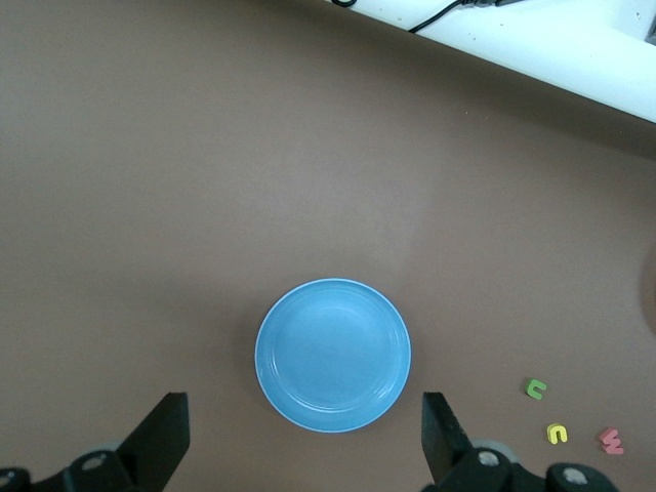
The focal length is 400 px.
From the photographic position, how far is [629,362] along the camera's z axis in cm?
55.4

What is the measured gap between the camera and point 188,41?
50.7 centimetres

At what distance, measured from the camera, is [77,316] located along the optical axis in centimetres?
50.4

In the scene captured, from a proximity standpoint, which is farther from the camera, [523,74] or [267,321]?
[523,74]

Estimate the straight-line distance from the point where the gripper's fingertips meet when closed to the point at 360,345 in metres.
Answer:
0.368

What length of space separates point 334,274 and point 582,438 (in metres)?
0.418

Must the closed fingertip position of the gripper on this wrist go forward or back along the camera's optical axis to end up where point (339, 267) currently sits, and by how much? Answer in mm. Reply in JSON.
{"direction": "forward", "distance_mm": 361}

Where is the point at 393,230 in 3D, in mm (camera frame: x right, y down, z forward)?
(82, -27, 529)

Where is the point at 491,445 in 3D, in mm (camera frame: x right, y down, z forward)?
(220, 268, 542)

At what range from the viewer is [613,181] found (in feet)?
1.797

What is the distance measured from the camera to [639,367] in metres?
0.555

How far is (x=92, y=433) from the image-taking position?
0.507 m

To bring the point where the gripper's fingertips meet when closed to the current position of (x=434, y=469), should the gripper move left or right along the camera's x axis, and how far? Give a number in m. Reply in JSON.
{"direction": "right", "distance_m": 0.045}

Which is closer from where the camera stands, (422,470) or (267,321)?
(267,321)

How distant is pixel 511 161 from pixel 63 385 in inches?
25.99

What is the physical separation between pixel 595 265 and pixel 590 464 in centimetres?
27.9

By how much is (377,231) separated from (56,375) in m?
0.453

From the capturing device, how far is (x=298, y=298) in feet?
1.671

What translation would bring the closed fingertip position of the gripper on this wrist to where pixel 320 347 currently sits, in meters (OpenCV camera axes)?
(-0.004, 0.065, 0.356)

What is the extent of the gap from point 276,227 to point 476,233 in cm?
26.8

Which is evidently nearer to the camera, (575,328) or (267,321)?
(267,321)

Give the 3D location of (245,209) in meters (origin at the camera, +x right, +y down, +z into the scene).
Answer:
(-0.111, -0.053, 0.516)

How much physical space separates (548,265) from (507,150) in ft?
0.554

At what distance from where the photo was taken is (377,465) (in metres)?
0.533

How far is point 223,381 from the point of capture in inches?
20.38
